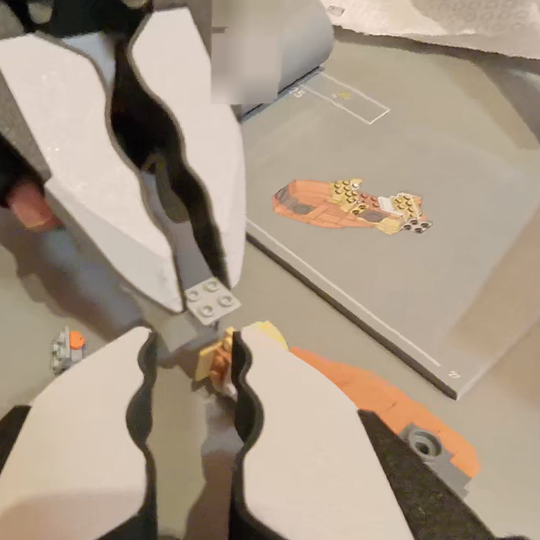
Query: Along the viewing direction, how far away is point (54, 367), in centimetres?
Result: 17.0 cm
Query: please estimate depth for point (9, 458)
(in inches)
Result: 2.7 in
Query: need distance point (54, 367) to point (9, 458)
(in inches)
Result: 4.4 in
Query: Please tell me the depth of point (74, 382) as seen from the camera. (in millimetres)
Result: 91 mm
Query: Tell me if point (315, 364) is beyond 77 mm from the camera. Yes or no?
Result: yes
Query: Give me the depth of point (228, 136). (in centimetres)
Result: 16.0 cm
